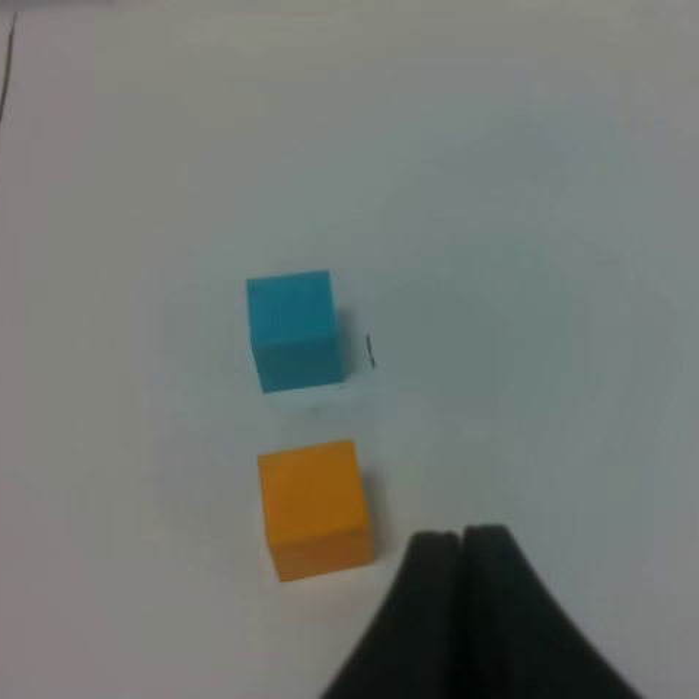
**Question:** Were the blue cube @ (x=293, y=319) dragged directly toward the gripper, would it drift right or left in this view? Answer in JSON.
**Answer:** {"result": "right"}

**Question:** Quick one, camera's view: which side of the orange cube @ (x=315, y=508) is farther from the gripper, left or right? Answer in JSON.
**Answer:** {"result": "left"}

